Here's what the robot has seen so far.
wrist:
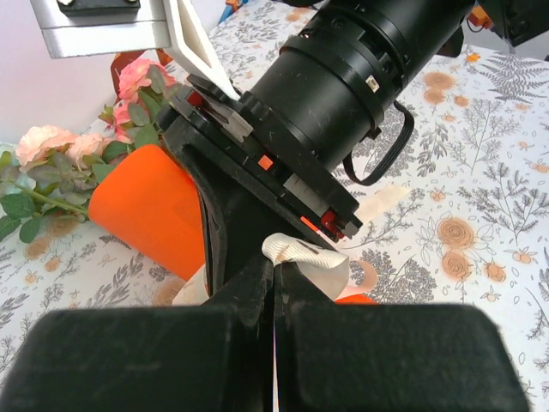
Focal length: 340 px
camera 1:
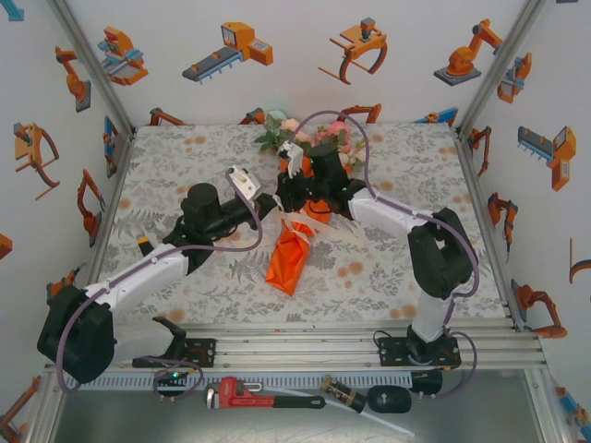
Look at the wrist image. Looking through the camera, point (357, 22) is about 14.0 centimeters away.
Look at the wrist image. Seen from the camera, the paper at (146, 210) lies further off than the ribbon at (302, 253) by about 20.9 centimeters.
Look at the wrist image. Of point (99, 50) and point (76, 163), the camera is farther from point (76, 163).
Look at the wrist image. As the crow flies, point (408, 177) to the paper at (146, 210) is 31.8 centimeters.
